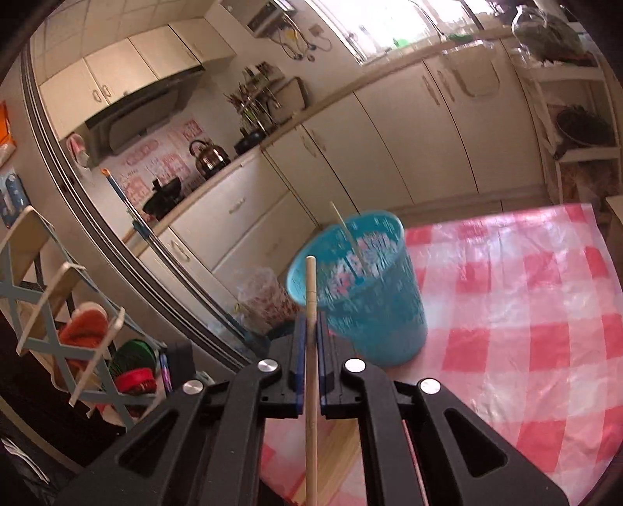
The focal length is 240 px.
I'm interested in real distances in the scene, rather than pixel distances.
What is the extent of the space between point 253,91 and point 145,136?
3.010 feet

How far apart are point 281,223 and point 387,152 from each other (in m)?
0.79

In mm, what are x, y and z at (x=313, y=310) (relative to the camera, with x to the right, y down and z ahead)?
(1, 27, 127)

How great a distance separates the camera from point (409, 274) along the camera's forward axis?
0.701 feet

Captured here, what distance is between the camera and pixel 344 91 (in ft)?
2.99

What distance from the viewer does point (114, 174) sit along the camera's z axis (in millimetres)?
1180

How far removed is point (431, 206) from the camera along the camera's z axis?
114.4 cm

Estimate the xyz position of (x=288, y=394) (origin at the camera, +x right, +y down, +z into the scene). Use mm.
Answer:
(-7, 41, 66)

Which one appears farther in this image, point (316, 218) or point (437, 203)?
point (316, 218)

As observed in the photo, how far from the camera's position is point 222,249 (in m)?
1.23

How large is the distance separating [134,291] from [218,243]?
2.357ft

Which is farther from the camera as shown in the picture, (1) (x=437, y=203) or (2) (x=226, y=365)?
(1) (x=437, y=203)

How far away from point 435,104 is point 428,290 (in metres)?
0.88

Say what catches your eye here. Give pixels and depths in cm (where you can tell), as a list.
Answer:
- single wooden chopstick (310, 350)
- bucket (358, 292): 19.4 cm

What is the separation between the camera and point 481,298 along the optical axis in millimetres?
257

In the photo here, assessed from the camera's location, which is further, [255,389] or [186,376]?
[186,376]

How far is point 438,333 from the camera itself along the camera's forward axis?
0.27 meters

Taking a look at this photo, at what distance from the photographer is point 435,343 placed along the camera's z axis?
25.9cm
